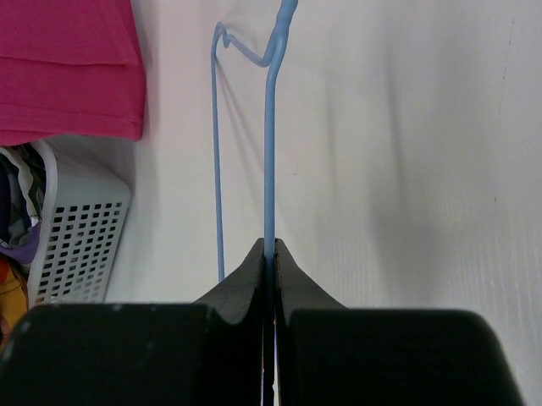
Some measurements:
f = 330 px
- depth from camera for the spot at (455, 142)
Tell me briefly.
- It's about 19.3 centimetres away.
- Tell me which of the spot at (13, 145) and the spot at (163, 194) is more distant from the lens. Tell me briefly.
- The spot at (163, 194) is the farther one.
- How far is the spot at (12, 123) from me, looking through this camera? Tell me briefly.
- 26.5 centimetres, roughly.
